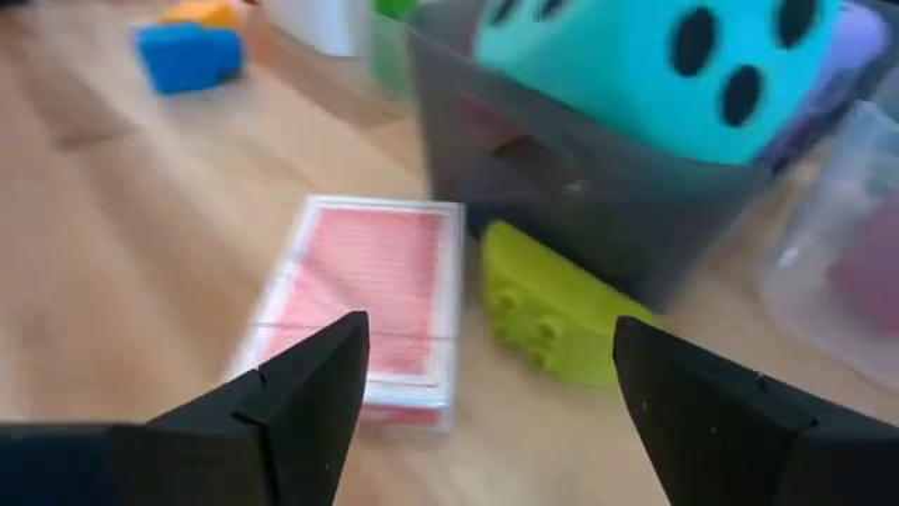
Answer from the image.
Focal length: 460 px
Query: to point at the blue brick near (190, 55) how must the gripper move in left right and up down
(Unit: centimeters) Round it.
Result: left: 17 centimeters, up: 7 centimeters
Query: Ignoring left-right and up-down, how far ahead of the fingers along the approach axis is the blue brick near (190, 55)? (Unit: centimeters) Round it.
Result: 21 centimeters
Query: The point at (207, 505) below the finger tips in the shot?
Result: yes
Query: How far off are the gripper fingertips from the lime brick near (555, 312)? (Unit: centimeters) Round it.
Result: 4 centimeters
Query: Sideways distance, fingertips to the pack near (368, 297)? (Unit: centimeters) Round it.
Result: left: 4 centimeters
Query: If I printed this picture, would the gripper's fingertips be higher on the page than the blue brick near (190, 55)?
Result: no
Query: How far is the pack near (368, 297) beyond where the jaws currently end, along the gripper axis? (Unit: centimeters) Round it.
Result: 5 centimeters
